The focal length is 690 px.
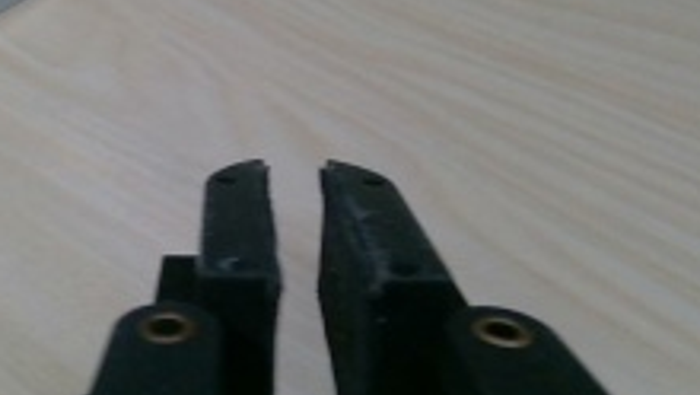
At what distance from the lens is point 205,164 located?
185 millimetres

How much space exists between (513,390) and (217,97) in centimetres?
15.0

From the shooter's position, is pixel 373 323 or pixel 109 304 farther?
pixel 109 304

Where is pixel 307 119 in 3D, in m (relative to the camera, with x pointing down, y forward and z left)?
(-0.022, 0.199, 0.013)

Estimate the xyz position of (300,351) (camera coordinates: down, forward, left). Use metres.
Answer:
(0.035, 0.160, 0.012)

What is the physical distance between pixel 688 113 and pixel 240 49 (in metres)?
0.132

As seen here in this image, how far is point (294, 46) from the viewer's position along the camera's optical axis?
214 mm

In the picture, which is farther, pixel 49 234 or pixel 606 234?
pixel 606 234

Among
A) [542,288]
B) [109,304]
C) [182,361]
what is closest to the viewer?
[182,361]

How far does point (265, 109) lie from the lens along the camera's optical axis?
0.198m

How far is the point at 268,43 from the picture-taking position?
214mm

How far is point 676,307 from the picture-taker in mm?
182

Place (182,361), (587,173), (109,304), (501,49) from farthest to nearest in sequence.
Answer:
(501,49)
(587,173)
(109,304)
(182,361)

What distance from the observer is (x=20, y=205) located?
0.169 meters

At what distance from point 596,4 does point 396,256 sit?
0.633ft

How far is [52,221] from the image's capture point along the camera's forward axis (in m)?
0.168

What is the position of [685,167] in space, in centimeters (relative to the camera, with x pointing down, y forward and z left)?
(-0.9, 20.8, -9.0)

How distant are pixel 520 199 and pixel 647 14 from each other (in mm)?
93

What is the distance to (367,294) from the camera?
0.076 m

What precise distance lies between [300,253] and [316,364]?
29 millimetres

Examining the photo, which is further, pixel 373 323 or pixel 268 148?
pixel 268 148

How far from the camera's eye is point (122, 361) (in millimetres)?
63
